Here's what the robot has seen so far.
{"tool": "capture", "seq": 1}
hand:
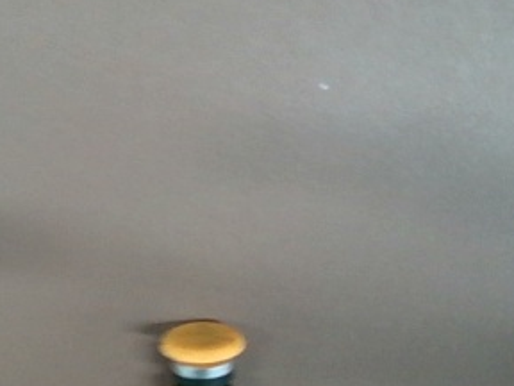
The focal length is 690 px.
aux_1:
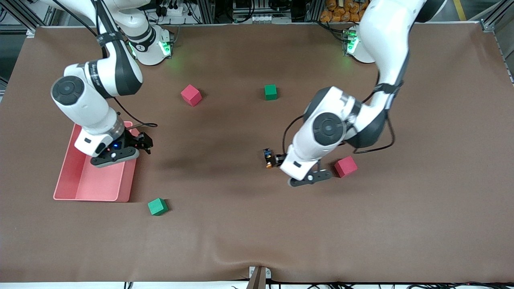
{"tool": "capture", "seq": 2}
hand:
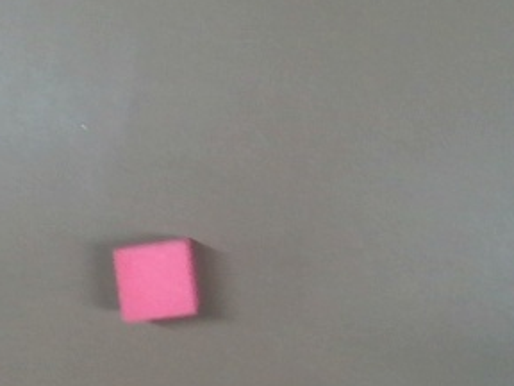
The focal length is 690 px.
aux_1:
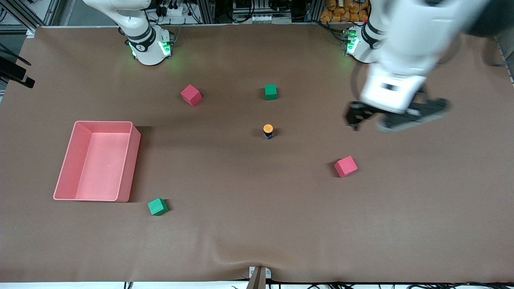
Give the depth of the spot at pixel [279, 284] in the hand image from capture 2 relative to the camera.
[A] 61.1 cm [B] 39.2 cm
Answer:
A
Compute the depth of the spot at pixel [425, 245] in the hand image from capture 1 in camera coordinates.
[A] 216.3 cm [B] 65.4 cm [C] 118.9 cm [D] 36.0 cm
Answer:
D
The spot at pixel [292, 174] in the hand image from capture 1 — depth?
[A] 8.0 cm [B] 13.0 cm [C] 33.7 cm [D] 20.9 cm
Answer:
C
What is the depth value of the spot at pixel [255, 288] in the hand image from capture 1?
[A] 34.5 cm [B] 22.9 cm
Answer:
A
